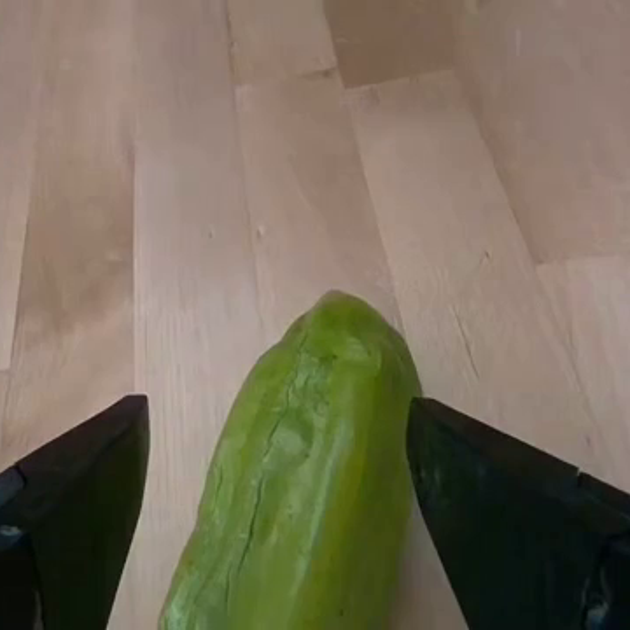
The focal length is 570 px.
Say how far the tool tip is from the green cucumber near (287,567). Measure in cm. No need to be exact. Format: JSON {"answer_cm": 3}
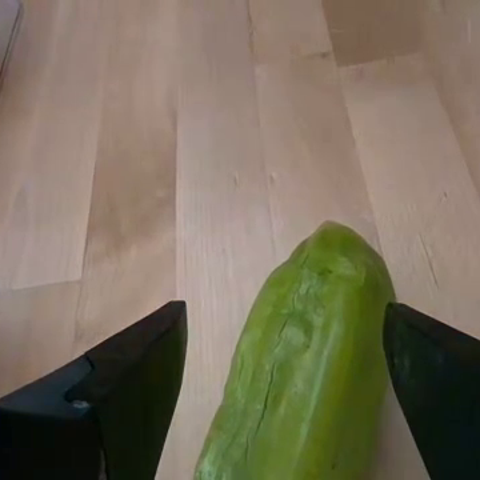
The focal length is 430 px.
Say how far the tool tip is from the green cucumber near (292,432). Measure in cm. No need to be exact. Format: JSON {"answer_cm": 3}
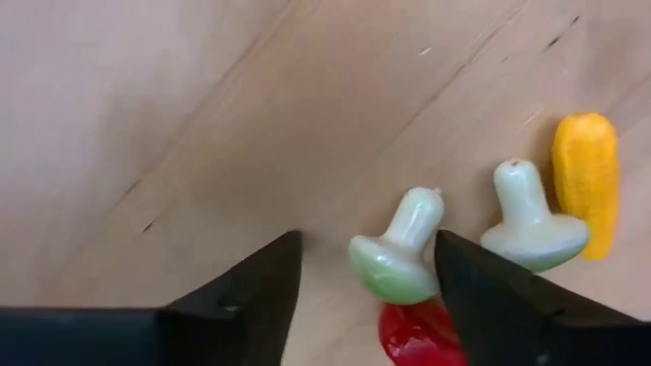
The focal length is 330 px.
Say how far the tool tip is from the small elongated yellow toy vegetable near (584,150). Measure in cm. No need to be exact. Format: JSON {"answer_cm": 7}
